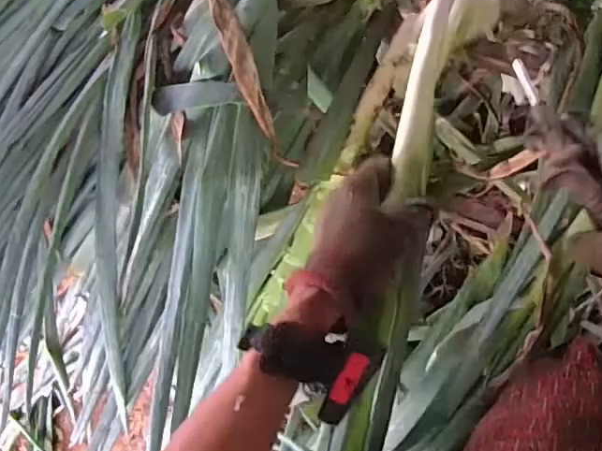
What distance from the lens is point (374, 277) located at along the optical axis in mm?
411

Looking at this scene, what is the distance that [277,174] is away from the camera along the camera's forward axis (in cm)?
63.5

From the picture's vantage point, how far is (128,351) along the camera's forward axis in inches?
24.99

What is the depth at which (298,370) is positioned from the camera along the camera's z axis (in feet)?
1.29

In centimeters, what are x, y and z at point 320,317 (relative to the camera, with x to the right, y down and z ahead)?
(1.2, 6.5, 40.4)

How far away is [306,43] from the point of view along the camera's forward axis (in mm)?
651

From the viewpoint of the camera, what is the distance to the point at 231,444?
14.01 inches

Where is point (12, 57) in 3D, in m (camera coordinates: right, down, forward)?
(-0.414, -0.214, 0.715)

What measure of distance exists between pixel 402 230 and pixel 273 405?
158 mm

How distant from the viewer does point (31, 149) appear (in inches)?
25.34

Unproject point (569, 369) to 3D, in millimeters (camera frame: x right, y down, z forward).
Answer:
(185, 109, 372)

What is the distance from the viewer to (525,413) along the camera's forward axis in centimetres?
36.5

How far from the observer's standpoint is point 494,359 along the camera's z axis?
19.33 inches
